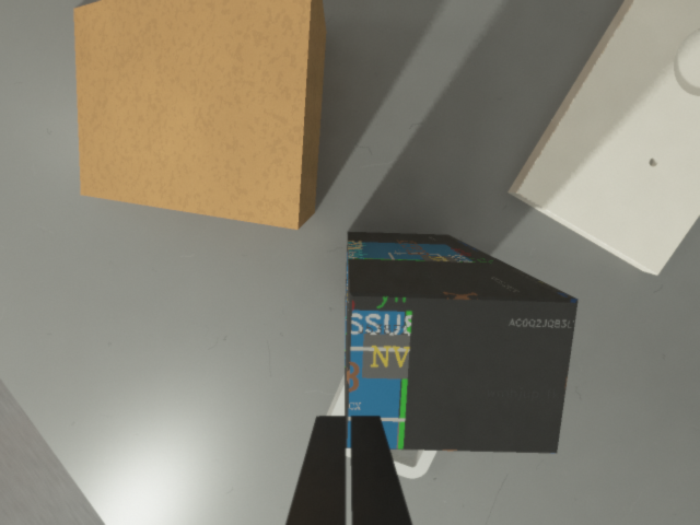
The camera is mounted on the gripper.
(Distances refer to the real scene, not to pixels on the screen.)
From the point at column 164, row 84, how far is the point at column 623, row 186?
Approx. 25 cm
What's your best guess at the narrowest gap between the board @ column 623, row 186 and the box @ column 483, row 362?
Approx. 4 cm
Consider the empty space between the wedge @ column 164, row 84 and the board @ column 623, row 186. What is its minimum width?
Approx. 11 cm
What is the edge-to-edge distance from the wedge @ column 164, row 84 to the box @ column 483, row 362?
Approx. 2 cm
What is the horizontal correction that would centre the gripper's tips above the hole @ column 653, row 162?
Approx. 19 cm
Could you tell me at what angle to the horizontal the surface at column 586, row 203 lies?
Approx. 0°
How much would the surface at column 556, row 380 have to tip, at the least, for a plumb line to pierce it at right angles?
Approx. 0°
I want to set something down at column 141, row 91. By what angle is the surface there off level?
Approx. 33°
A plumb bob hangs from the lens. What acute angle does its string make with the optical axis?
Approx. 11°
